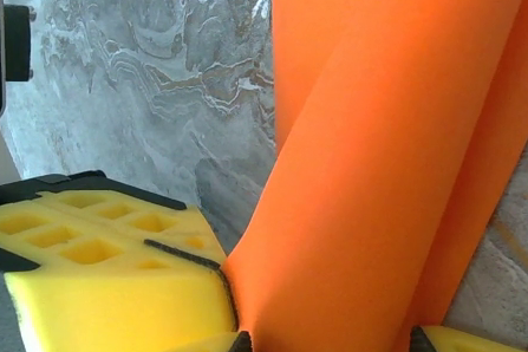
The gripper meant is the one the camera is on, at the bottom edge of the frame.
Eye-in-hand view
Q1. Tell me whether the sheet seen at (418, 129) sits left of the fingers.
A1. no

